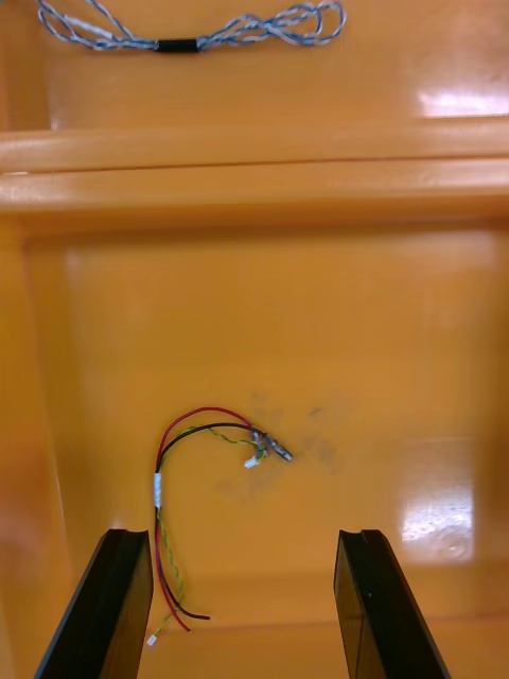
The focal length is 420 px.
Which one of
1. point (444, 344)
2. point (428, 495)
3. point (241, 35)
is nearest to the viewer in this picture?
point (241, 35)

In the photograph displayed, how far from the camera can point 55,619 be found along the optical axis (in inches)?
10.04

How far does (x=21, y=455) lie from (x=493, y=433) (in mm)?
282

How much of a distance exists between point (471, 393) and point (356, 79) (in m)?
0.192

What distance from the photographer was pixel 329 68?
217mm

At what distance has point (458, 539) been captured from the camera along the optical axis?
278 mm

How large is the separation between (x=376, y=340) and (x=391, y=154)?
0.367 feet

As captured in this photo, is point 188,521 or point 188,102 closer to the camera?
point 188,102

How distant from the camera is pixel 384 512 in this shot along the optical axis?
271 millimetres

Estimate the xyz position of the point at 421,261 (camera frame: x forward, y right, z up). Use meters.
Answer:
(0.239, 0.101, 0.045)

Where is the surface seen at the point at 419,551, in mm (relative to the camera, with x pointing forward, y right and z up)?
(279, 117, -142)

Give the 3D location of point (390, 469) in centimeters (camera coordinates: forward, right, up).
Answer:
(26.5, 9.2, -8.3)

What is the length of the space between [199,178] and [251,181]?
0.068ft

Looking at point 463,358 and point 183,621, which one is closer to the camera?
point 463,358

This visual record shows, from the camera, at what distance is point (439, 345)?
25.0 centimetres

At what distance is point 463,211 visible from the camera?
21.2 cm

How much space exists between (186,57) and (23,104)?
0.088 metres

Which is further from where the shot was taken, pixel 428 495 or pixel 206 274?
pixel 428 495

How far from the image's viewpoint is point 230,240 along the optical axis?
233 mm

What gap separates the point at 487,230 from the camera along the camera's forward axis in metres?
0.237

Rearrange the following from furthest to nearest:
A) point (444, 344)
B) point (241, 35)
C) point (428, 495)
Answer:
point (428, 495) > point (444, 344) > point (241, 35)

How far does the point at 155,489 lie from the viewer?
261 millimetres

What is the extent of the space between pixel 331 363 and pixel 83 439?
6.21 inches
